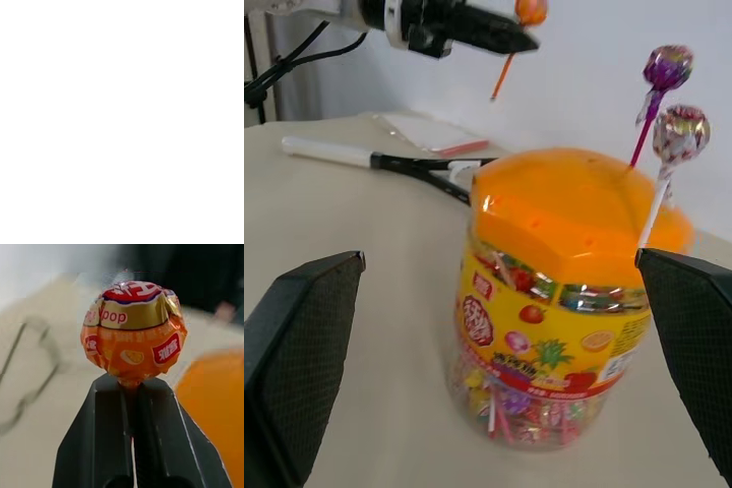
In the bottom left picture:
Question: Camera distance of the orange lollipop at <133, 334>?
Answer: It's roughly 7.5 centimetres from the lens.

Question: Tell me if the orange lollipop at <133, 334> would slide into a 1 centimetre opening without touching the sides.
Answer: No.

